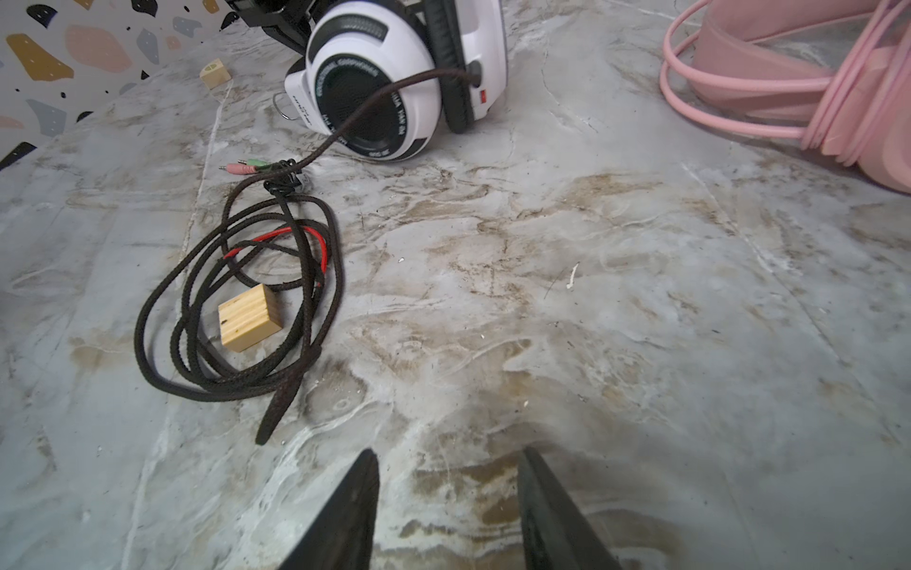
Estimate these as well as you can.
- Suppose the camera faces due south. Is the pink headphones on the west or east side of the ear cup?
- West.
- Were the pink headphones exchanged with an item placed at the very middle of the picture, in which direction, left or right, would the item be carried?
- Right.
- If the camera rolled a half turn around its lens axis, which side of the image would the wooden block @ [250, 317] be on, left or right?
- Right.
- Looking at a see-through print of this image from behind, is the ear cup to the left or right of the wooden block @ [250, 317]?
- Left.
